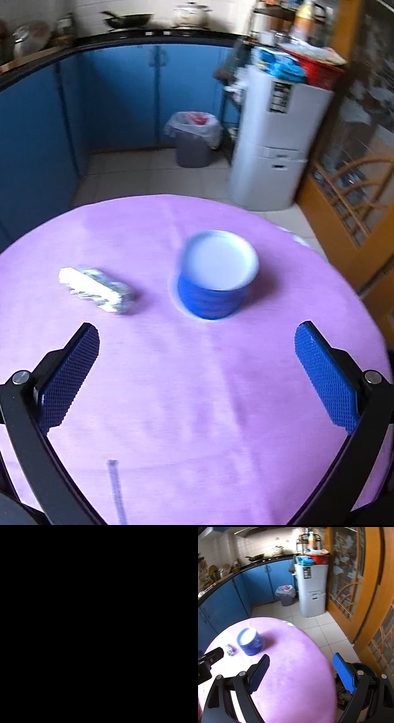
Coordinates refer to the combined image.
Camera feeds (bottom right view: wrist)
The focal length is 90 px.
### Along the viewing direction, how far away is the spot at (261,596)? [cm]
Maybe 153.9cm.

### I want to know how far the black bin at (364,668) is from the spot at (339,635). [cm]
Estimated: 70.6cm.

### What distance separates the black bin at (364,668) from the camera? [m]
Roughly 0.291m.

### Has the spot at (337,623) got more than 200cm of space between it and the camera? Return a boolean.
false

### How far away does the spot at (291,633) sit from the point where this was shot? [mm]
Close to 291mm.

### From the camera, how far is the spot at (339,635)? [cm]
Its depth is about 96.6cm.

